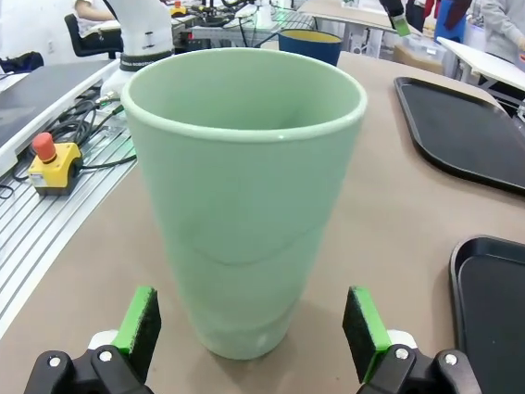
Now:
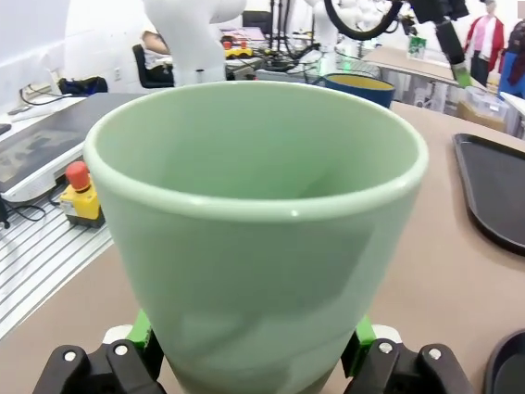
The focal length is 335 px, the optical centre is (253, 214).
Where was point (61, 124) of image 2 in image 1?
[10, 102]
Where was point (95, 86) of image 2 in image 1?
[31, 62]
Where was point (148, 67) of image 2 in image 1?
[82, 35]
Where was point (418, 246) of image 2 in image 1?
[374, 173]
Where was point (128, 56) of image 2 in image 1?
[59, 27]
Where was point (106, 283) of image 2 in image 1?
[109, 234]
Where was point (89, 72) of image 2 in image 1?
[22, 49]
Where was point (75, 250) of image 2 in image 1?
[51, 220]
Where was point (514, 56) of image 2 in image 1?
[450, 2]
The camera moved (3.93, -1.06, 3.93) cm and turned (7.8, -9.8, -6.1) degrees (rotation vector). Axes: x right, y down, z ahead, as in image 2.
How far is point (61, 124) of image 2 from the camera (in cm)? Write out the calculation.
In image 1: (10, 102)
Lens distortion: too large to triangulate
Depth by eye ≈ 81.5 cm
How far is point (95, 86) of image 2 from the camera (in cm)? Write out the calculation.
In image 1: (31, 62)
Lens distortion: too large to triangulate
Depth by eye ≈ 226.2 cm
